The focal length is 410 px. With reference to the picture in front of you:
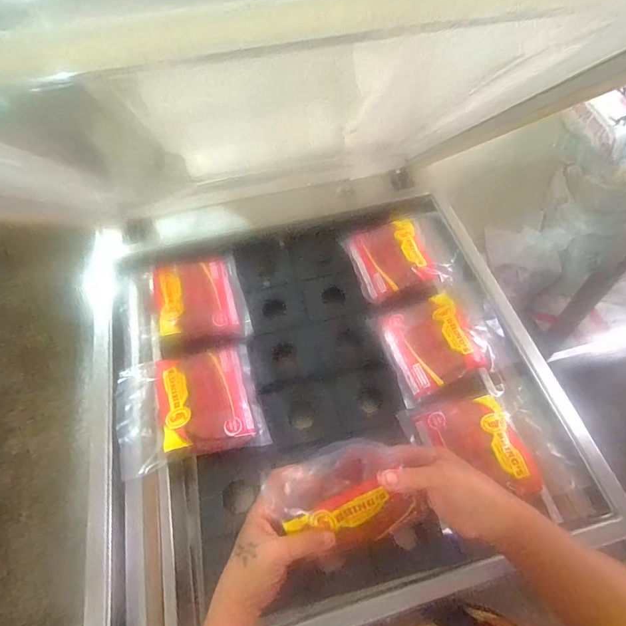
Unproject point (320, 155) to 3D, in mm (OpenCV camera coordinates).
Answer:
(14, -250, 683)

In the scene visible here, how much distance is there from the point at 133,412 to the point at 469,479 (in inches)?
16.22

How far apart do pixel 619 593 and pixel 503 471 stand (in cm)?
15.0

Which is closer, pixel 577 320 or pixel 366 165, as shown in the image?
pixel 366 165

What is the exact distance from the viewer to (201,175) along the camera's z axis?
673mm

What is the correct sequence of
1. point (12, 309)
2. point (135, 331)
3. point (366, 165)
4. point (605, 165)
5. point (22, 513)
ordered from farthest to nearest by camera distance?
1. point (12, 309)
2. point (22, 513)
3. point (605, 165)
4. point (366, 165)
5. point (135, 331)

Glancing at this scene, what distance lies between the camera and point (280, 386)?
57.1cm

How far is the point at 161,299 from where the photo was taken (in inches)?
24.36

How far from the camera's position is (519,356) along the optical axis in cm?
53.1

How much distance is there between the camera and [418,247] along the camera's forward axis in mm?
634

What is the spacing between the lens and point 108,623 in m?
0.40

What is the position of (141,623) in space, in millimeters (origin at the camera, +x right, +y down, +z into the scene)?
(-175, 317, 416)

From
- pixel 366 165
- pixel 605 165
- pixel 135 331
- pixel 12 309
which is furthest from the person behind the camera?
pixel 12 309

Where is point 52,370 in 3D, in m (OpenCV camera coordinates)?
(-0.961, 0.218, 1.594)

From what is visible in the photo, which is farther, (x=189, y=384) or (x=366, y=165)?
(x=366, y=165)

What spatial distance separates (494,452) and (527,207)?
111.1cm

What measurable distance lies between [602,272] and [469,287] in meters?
0.96

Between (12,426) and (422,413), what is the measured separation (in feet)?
5.03

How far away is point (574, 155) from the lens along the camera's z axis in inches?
45.20

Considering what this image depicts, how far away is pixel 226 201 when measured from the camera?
709mm

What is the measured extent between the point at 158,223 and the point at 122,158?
10.6 cm

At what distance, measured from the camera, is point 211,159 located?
0.67 meters

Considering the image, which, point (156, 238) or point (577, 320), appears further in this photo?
point (577, 320)
